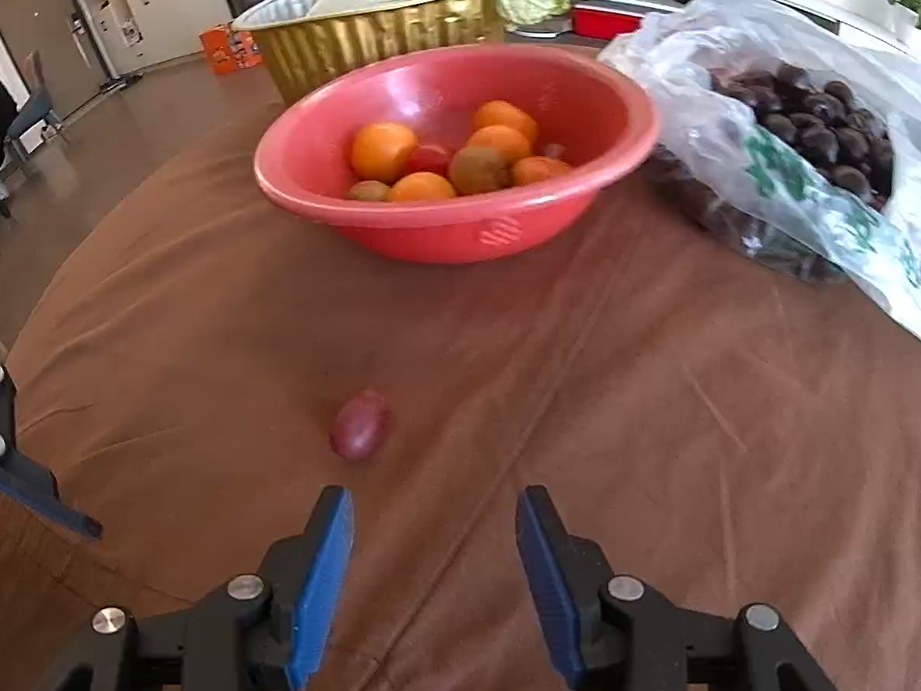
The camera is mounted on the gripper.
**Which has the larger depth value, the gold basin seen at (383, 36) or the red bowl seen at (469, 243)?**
The gold basin is the farther one.

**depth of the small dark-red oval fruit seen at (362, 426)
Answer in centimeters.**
Somewhere near 16 centimeters.

